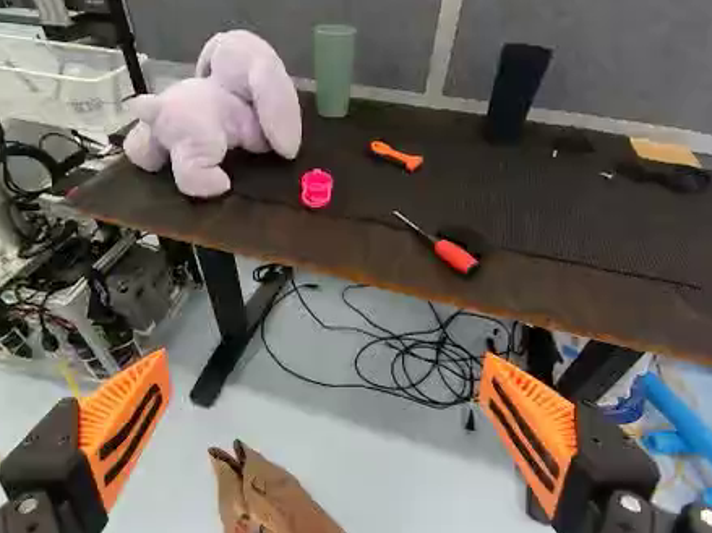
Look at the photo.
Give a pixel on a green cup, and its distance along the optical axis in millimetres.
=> (334, 72), 821 millimeters
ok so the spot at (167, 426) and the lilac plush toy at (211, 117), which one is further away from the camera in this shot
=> the spot at (167, 426)
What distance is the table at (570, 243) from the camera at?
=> ~586 millimeters
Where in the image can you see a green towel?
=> I can't find the green towel in this picture.
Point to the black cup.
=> (516, 91)
